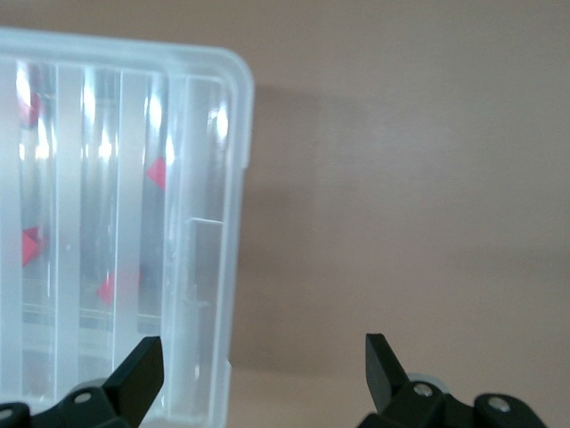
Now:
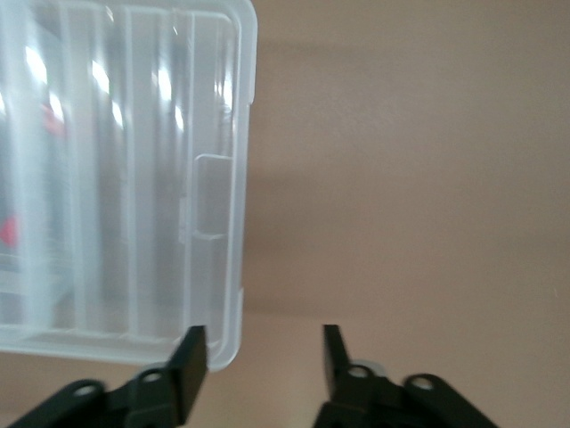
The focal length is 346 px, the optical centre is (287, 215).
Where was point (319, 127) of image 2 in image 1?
[441, 181]
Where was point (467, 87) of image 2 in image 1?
out of view
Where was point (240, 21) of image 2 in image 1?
moved
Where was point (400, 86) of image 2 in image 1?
[526, 138]
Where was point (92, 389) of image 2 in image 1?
on the gripper
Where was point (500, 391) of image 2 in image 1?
out of view
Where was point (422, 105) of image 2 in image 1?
[548, 158]
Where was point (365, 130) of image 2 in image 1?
[488, 183]
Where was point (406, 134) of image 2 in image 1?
[531, 187]
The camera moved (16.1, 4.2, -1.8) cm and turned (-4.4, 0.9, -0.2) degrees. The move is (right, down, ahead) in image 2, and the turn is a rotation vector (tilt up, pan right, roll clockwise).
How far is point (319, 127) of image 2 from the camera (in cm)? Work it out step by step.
Match in image 1: (441, 181)
Lens distortion: small
Without the rotation = (441, 181) rotated by (4.4, -0.9, 0.2) degrees = (436, 155)
Disparity in x = 436 - 319 = 117 px
Pixels from centre = 436 - 287 = 149 px
Depth = (focal length * move right - pixels from centre * move ahead) / disparity = (346 * 16.1 - 149 * (-1.8)) / 117 = (5570.6 - (-268.2)) / 117 = 5838.8 / 117 = 49.9 cm
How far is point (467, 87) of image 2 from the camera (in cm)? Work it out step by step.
Match in image 1: out of view, so can't triangulate
Depth ≈ 47.7 cm
